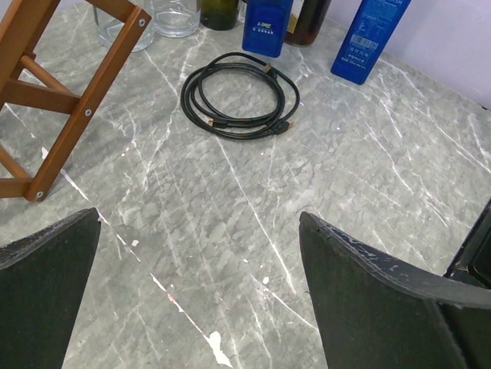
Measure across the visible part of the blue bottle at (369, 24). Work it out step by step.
Physical size ~ 5.8 cm
Opposite edges: (355, 16), (390, 36)
Size in pixels = sqrt((390 - 355)**2 + (36 - 16)**2) = 40 px
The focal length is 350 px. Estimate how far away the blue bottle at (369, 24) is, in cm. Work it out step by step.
Depth = focal length * physical size / size in pixels = 350 * 5.8 / 40 = 50.8 cm
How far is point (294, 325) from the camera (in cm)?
33.7
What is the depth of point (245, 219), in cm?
40.1
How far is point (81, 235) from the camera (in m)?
0.13
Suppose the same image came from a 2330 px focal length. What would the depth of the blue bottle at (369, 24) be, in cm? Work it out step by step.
Depth = focal length * physical size / size in pixels = 2330 * 5.8 / 40 = 337.9 cm
